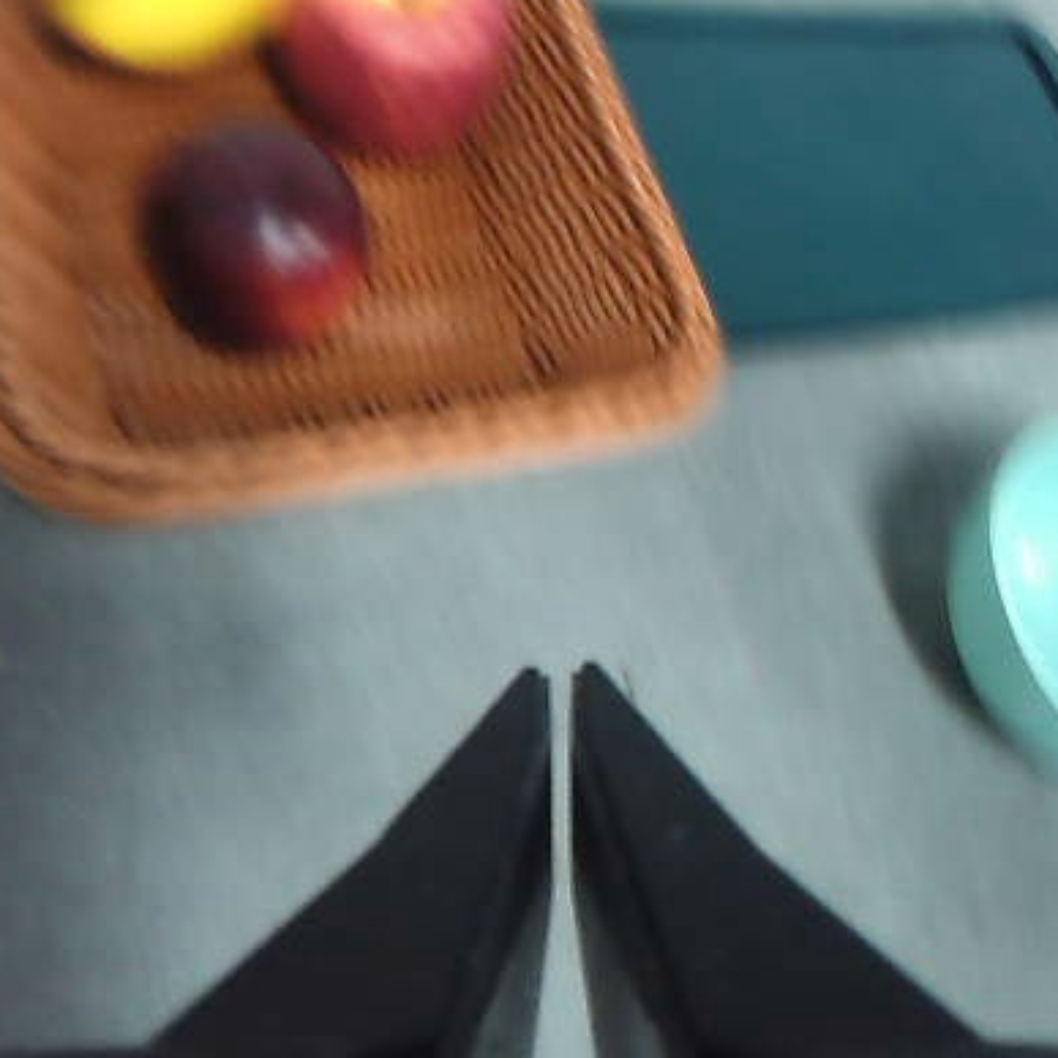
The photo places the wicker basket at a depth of 15.1 inches.
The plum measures 2.2 inches across.
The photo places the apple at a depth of 14.0 inches.
